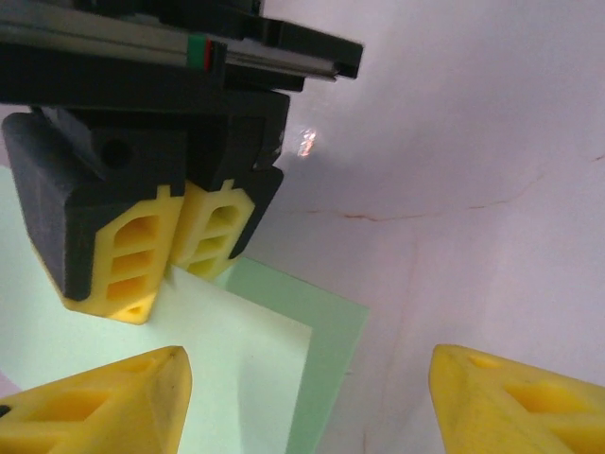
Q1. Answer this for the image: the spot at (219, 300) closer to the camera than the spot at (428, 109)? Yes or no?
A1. yes

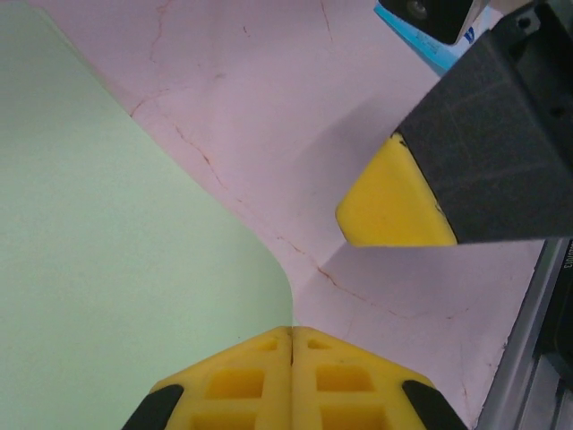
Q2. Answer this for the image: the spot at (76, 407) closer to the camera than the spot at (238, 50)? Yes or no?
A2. yes

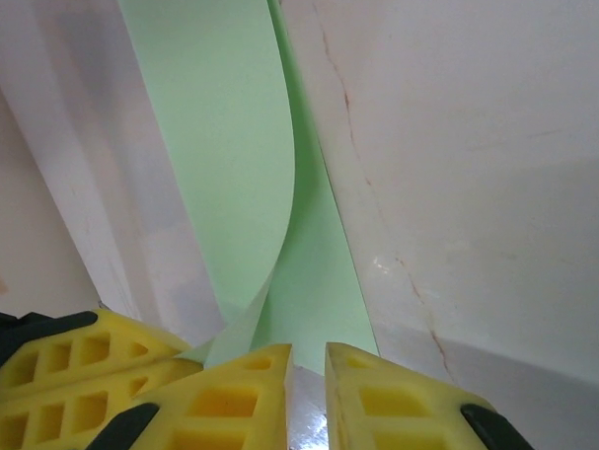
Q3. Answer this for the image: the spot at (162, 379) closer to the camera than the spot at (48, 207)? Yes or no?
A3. yes

